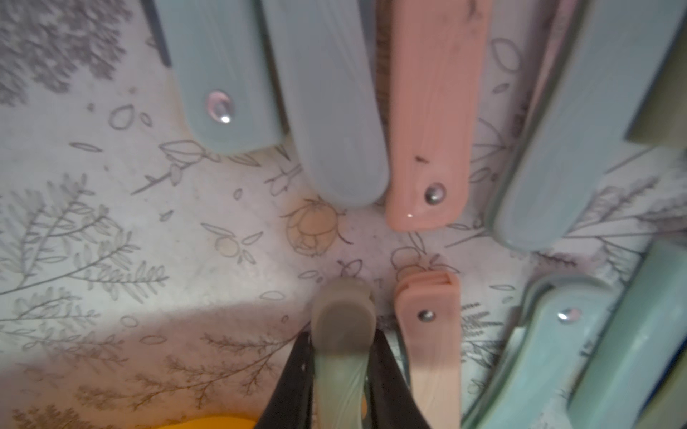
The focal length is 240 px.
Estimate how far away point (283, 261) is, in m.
0.08
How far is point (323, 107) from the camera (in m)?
0.06
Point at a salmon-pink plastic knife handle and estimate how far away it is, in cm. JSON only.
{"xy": [428, 292], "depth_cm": 8.0}
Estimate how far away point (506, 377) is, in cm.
9.4
